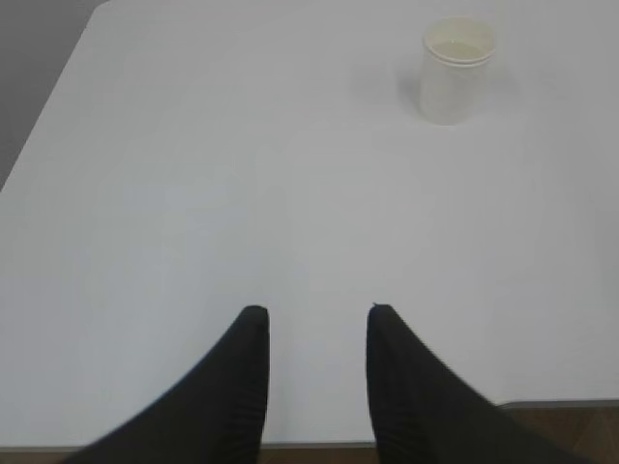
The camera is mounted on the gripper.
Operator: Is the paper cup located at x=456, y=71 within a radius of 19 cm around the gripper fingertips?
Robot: nope
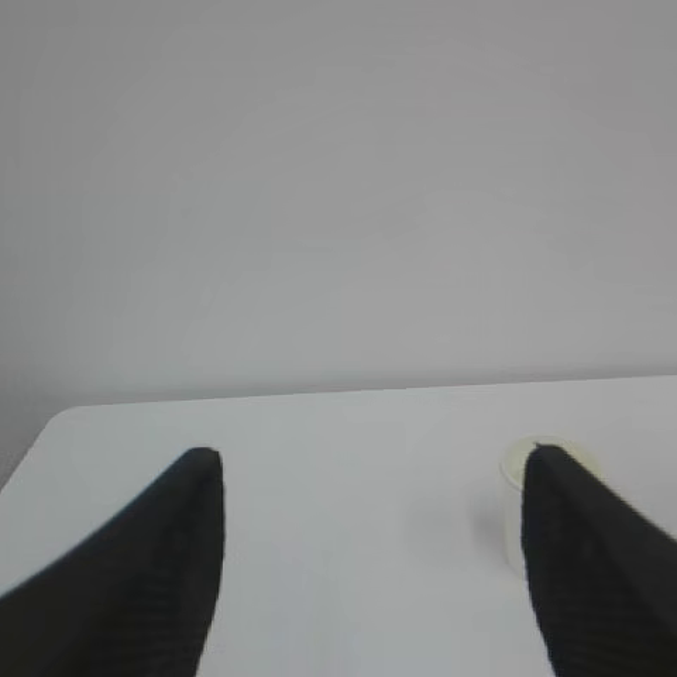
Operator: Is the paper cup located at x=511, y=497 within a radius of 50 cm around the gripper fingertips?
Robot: yep
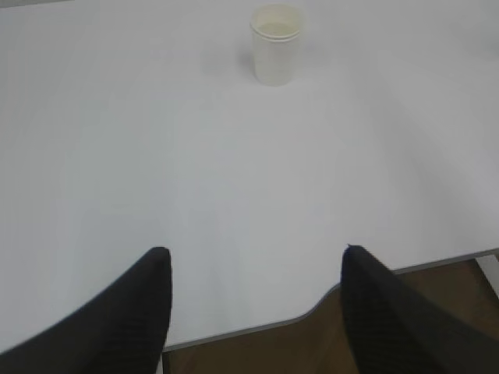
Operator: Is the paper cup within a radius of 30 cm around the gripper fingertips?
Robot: nope
